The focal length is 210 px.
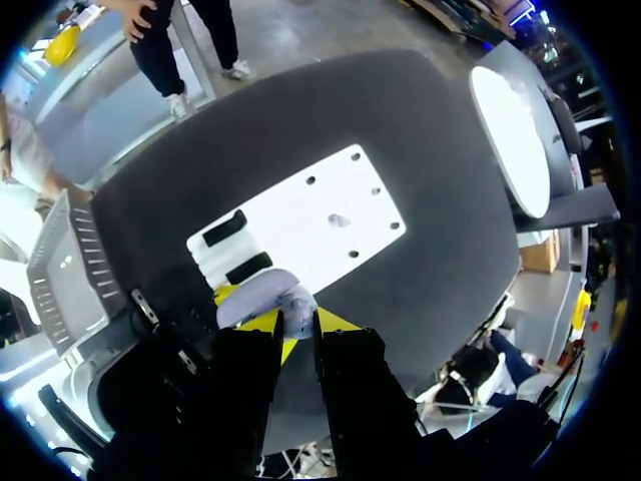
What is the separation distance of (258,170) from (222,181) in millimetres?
54

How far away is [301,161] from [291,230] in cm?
10.1

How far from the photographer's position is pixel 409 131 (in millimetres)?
320

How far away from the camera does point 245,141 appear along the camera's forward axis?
285mm

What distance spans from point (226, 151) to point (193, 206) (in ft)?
0.308

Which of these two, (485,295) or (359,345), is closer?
(359,345)

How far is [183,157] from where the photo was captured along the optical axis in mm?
271

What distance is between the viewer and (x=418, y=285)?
0.319m

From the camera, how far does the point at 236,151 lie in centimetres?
28.3

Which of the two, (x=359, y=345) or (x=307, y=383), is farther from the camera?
(x=307, y=383)

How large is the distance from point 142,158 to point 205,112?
0.133 meters

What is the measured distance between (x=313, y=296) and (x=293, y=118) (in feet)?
0.883

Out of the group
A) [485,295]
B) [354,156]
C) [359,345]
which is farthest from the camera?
[485,295]

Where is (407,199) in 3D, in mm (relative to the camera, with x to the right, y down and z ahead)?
(162, -57, 317)

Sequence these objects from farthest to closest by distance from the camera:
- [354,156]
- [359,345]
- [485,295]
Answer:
[485,295]
[354,156]
[359,345]

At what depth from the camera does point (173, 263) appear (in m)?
0.267

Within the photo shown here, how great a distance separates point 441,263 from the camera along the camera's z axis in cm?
32.6

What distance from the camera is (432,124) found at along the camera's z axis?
0.328 m

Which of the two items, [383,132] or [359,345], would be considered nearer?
[359,345]

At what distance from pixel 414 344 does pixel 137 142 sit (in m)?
1.493

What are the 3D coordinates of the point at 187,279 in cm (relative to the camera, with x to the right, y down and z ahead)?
(-17.5, 6.5, 26.9)

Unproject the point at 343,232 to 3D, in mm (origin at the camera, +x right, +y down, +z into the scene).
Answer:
(49, -2, 296)

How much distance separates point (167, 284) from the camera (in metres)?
0.264
